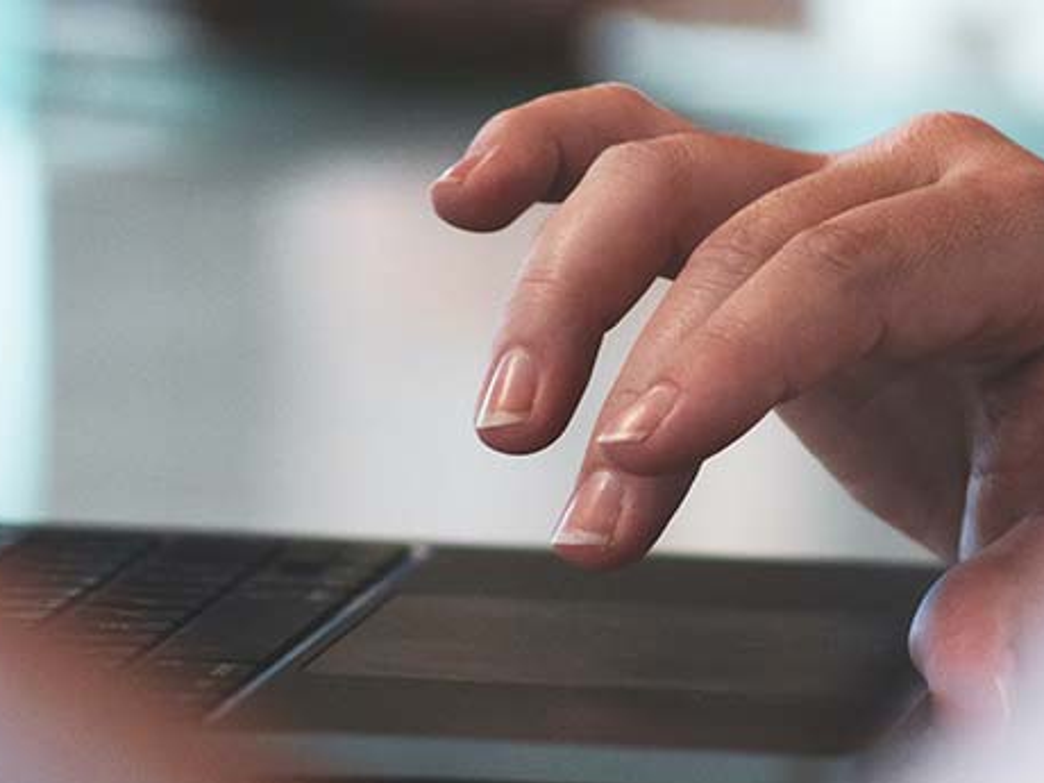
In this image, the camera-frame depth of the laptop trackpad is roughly 67 cm.
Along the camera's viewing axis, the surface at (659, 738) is 61 cm out.
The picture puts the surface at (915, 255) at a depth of 67 cm.
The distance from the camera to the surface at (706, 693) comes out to 64 cm.
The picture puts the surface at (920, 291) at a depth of 67 cm.
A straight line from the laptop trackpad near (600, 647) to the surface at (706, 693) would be 4 cm long.
